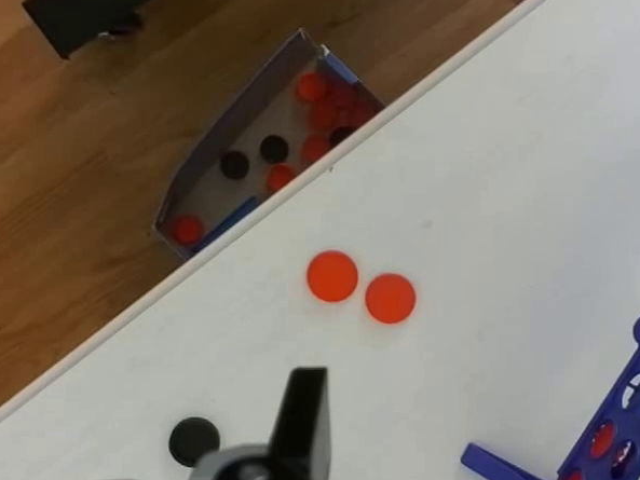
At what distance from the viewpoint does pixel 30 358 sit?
3.833 feet

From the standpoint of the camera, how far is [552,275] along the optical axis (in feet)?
1.643

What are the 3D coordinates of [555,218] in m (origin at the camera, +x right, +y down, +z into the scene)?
(0.150, -0.014, 0.496)

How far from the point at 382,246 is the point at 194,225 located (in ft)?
1.458

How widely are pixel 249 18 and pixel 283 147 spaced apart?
0.904 ft

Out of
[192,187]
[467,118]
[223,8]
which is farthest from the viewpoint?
[223,8]

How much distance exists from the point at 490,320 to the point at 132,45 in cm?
75.5

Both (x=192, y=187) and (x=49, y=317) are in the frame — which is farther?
(x=49, y=317)

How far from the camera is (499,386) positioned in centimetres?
51.1

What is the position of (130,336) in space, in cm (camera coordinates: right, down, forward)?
(-11.6, 6.0, 50.0)

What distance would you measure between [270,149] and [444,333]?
17.70 inches

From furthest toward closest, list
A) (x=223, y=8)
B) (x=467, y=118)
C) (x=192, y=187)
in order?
1. (x=223, y=8)
2. (x=192, y=187)
3. (x=467, y=118)

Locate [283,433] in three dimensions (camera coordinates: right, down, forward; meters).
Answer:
(-0.006, 0.032, 0.129)

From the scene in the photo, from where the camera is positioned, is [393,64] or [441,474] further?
[393,64]

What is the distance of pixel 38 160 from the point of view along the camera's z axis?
1.119 m

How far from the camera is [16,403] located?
1.678 ft

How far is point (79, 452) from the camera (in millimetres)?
511

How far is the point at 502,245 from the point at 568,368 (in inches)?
3.78

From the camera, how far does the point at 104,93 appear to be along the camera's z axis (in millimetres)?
1105

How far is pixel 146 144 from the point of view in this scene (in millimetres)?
1117

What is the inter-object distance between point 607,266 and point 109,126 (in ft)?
2.585

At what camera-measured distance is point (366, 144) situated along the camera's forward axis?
0.486m

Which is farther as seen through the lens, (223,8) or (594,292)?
(223,8)
